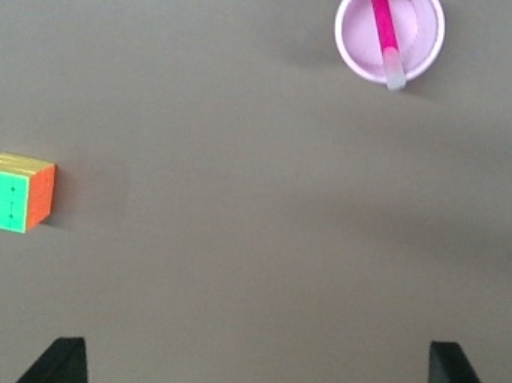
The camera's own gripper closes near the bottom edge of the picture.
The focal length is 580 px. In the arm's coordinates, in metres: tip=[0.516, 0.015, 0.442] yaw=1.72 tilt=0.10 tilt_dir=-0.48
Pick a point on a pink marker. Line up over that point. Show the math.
Pink marker: at (392, 77)
Going straight down, the gripper lands at: (307, 144)
Gap right in the image ~ 0.075 m
Gap up in the image ~ 0.072 m
Image right, in the arm's axes = (cos(yaw), sin(yaw)) = (cos(1.72), sin(1.72)) = (-0.149, 0.989)
Image up, in the arm's axes = (-sin(yaw), cos(yaw)) = (-0.989, -0.149)
Move = gap right * image right + gap up * image up = 0.075 * (-0.149, 0.989) + 0.072 * (-0.989, -0.149) = (-0.082, 0.063) m
Target = tip + move = (0.516, 0.015) + (-0.082, 0.063) = (0.434, 0.078) m
Length of the move = sqrt((-0.082)**2 + 0.063**2) = 0.103 m
Already lined up (within 0.02 m)? 0.103 >= 0.02, so no
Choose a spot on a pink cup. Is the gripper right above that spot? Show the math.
Pink cup: at (422, 45)
Going straight down, the gripper lands at: (307, 144)
Gap right in the image ~ 0.108 m
Gap up in the image ~ 0.098 m
Image right, in the arm's axes = (cos(yaw), sin(yaw)) = (cos(1.72), sin(1.72)) = (-0.149, 0.989)
Image up, in the arm's axes = (-sin(yaw), cos(yaw)) = (-0.989, -0.149)
Move = gap right * image right + gap up * image up = 0.108 * (-0.149, 0.989) + 0.098 * (-0.989, -0.149) = (-0.113, 0.092) m
Target = tip + move = (0.516, 0.015) + (-0.113, 0.092) = (0.403, 0.107) m
Length of the move = sqrt((-0.113)**2 + 0.092**2) = 0.146 m
Lined up (within 0.02 m)? 0.146 >= 0.02, so no
